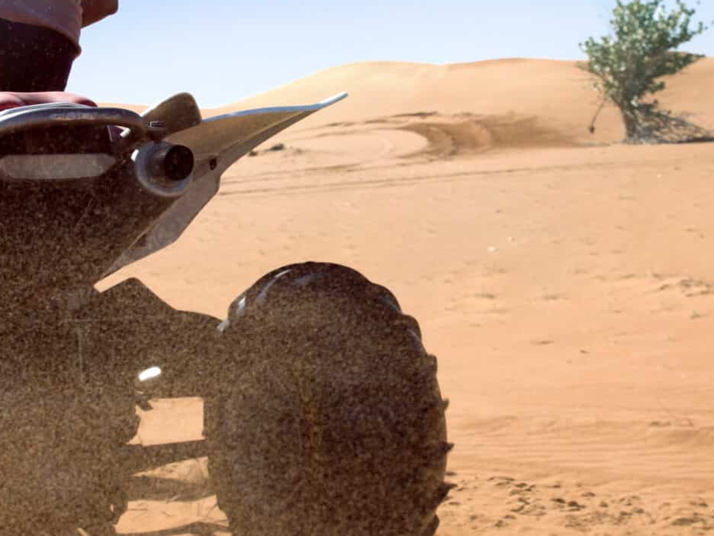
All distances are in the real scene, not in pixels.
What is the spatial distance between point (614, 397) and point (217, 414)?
4334 millimetres

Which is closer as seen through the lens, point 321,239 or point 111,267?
point 111,267

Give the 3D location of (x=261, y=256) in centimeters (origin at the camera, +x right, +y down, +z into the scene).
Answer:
(-100, -12, 1250)

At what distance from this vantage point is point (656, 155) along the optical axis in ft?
62.8

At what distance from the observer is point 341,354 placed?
2.85 meters

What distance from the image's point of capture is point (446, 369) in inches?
313

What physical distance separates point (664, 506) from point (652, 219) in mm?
8477

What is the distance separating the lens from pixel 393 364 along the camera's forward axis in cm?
289

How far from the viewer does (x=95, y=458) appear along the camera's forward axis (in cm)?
270

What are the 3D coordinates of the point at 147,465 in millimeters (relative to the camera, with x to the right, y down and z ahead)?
(-501, 473, 2895)

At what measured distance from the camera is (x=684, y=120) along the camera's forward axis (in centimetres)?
3047

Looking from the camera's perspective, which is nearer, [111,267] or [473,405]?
[111,267]

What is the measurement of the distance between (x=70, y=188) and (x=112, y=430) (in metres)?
0.56

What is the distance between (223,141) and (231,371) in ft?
1.96

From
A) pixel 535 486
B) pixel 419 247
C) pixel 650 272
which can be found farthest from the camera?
pixel 419 247

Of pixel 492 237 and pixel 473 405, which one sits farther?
pixel 492 237

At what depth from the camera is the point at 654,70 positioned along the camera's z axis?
2804 centimetres

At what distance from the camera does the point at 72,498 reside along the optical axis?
2702 mm

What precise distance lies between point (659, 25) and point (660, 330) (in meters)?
20.7

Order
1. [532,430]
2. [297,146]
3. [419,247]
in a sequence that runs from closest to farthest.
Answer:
[532,430]
[419,247]
[297,146]

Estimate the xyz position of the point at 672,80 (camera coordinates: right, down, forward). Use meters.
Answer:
(11.92, -7.06, 43.73)

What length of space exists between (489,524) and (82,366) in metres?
2.20

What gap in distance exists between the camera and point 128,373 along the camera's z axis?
2.82 meters
